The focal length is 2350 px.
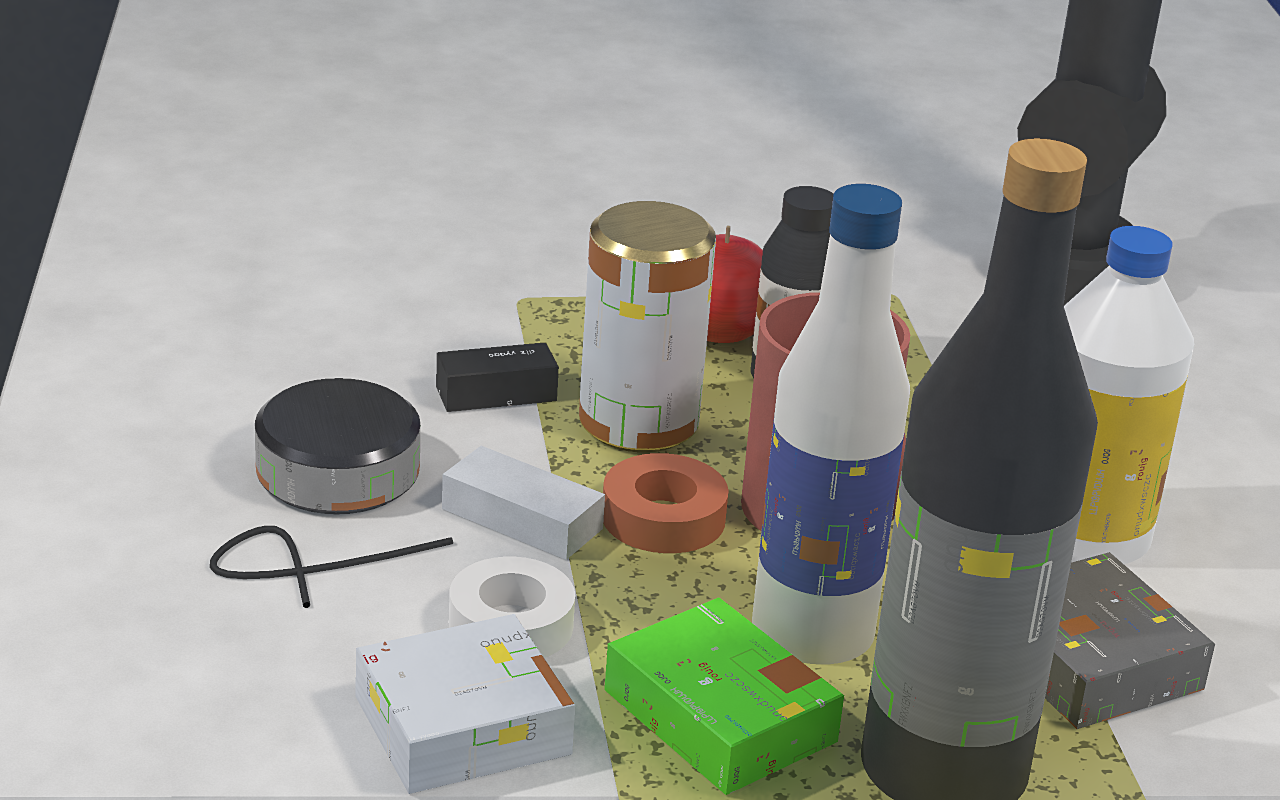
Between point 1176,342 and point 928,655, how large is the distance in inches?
9.94

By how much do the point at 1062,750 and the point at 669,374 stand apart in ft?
0.980

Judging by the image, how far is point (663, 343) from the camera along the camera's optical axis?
122.7 cm

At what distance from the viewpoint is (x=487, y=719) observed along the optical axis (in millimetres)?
1019

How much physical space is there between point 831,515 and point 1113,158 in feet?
1.346

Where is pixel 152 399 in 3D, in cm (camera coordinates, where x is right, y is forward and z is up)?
(-26.6, 128.1, 0.0)

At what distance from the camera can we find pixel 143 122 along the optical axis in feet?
5.188

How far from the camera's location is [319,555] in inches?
45.92

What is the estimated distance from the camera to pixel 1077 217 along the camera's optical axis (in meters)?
1.420

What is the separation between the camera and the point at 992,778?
1.019 m

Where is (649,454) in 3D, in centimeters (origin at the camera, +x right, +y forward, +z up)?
(0.5, 122.9, -2.8)

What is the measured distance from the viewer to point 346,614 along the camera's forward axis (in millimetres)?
1126

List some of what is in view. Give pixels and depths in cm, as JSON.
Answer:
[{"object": "box", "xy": [723, 694], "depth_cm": 104.5}]

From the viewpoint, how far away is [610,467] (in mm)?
1251

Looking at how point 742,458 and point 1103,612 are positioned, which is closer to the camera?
point 1103,612

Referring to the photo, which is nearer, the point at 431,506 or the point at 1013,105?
the point at 431,506

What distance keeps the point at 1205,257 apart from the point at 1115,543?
0.376 metres

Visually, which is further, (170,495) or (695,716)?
(170,495)
